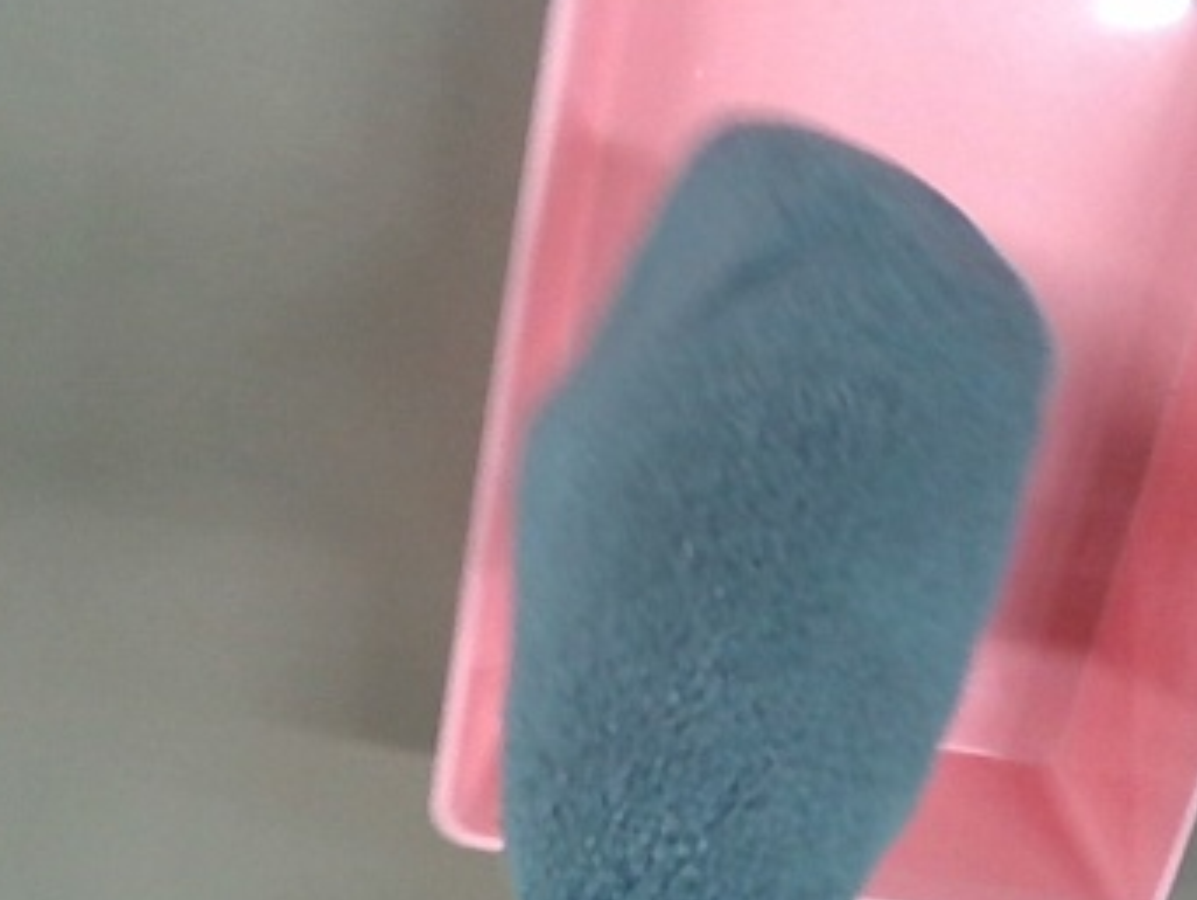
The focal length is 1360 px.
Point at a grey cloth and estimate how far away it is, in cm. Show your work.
Pixel: (778, 467)
Opposite edges: (521, 542), (954, 701)
Size in the image = sqrt((954 - 521)^2 + (701 - 542)^2) = 461 px
Real size ≈ 5.3 cm
Depth = focal length * real size / size in the image = 1360 * 5.3 / 461 = 15.6 cm
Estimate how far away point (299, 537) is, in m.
0.51
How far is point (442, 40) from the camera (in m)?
0.45
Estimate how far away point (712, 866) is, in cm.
13.4
